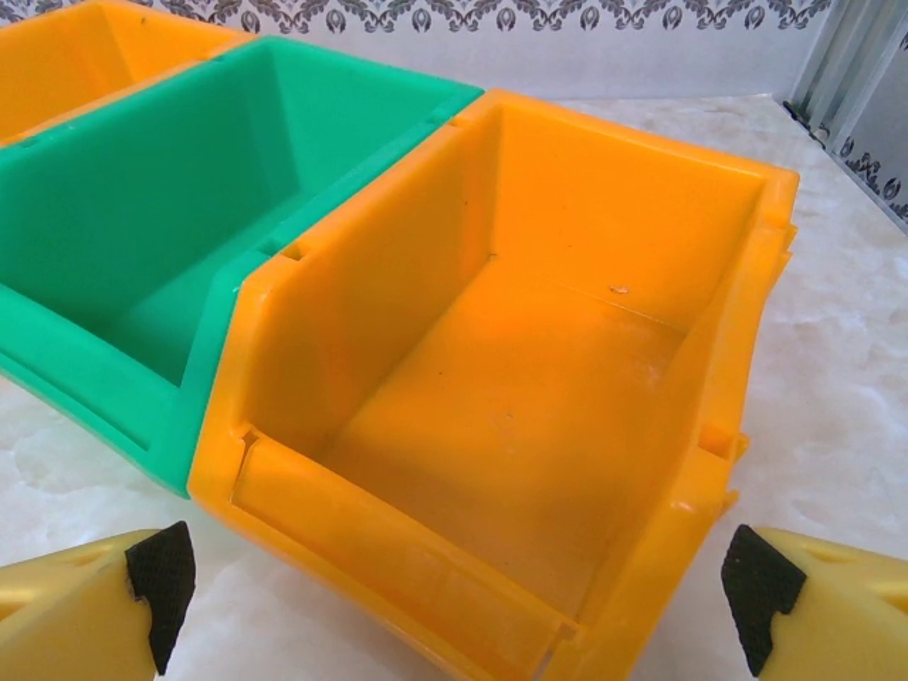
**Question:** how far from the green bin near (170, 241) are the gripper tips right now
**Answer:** 21.8 cm

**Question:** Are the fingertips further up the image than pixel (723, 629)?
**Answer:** yes

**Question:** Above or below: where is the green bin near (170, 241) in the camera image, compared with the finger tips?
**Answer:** above

